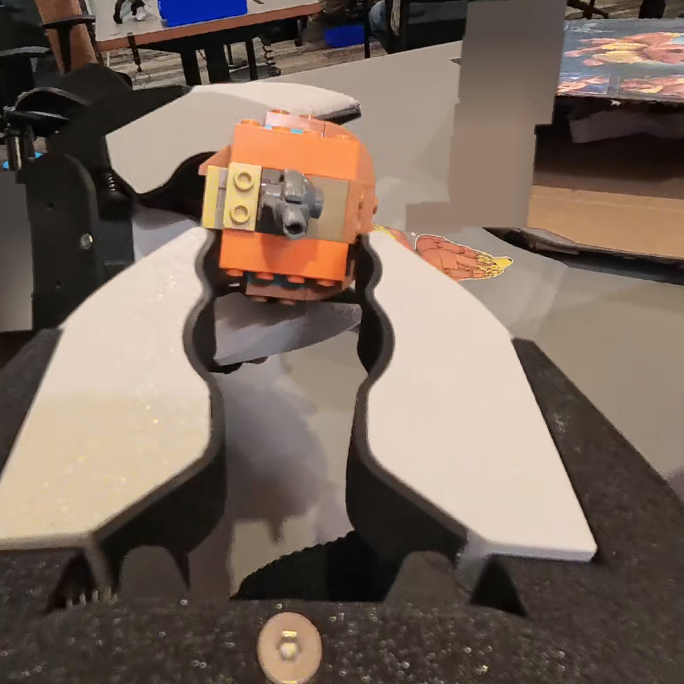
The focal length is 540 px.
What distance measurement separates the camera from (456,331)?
0.324 ft

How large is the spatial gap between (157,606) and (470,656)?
0.098ft

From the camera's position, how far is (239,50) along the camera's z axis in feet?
11.737

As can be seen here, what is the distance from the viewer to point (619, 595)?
0.066 meters

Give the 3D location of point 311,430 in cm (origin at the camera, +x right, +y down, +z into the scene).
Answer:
(-1.9, 4.3, 29.1)

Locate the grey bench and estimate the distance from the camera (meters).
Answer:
(624,360), 0.317 meters

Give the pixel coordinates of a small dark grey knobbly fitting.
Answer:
(290, 202)

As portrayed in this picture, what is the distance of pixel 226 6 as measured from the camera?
159.7cm

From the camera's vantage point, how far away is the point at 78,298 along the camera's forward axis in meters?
0.192

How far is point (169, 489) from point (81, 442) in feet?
0.049

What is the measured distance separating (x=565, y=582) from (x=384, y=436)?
0.026 metres

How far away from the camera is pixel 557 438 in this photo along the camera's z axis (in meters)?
0.082

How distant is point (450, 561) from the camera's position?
7.0 centimetres

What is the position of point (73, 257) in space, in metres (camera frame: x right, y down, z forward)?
(-0.101, -0.032, 0.190)

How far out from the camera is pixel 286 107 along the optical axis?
15.5cm
